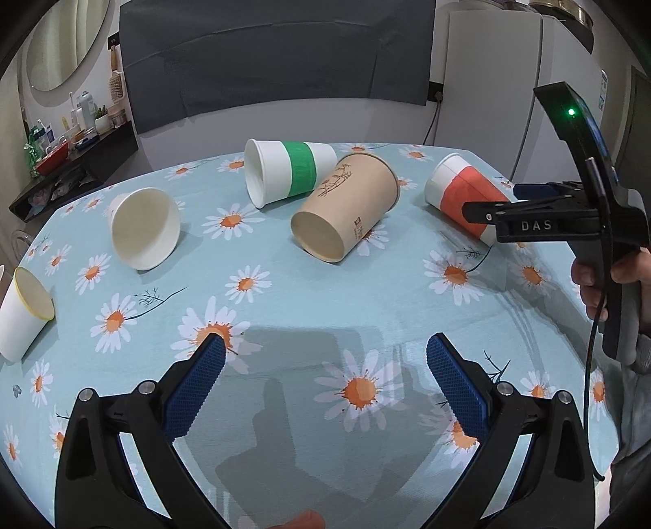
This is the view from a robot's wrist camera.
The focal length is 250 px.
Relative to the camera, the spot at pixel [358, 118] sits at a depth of 83 centimeters.
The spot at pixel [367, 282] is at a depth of 19 centimeters.
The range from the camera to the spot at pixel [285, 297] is 18 centimeters.
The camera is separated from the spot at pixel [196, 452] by 10 centimeters.
